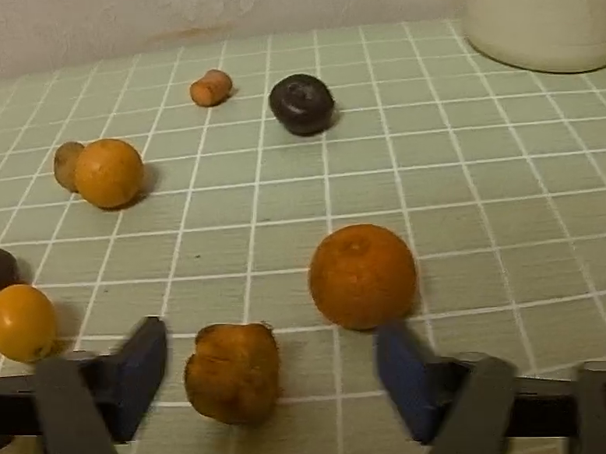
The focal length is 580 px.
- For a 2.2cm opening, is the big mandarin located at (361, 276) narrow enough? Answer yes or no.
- No
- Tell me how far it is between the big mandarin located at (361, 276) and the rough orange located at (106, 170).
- Roughly 15.9cm
